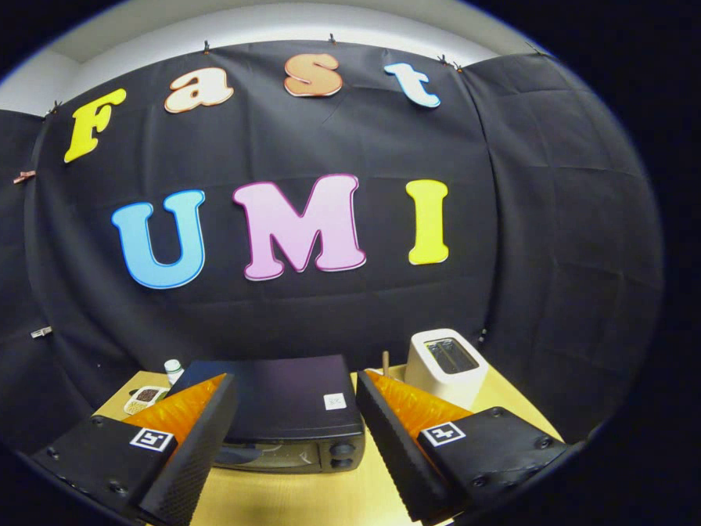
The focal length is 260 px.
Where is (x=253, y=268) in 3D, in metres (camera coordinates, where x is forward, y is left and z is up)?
(0.696, 0.274, -0.018)

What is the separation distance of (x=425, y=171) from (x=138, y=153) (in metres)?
0.924

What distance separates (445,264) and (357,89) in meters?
0.738

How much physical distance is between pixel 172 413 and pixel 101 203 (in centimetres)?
88.3

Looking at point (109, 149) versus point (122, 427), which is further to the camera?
point (109, 149)

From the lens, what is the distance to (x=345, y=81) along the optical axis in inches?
26.08

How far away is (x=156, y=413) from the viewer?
0.233ft

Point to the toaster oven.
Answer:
(280, 418)

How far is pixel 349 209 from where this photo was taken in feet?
2.400

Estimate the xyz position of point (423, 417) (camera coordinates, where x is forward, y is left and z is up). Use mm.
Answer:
(91, -37, -76)

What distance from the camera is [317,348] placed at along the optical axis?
77.9cm

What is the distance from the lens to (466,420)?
2.93 inches

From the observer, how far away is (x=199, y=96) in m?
0.539

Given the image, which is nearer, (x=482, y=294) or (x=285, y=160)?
(x=285, y=160)

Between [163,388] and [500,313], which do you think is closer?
[163,388]

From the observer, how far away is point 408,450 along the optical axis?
0.222 feet

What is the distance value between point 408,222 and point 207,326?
2.411 ft

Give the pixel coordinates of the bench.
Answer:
(299,503)

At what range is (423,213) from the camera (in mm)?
793
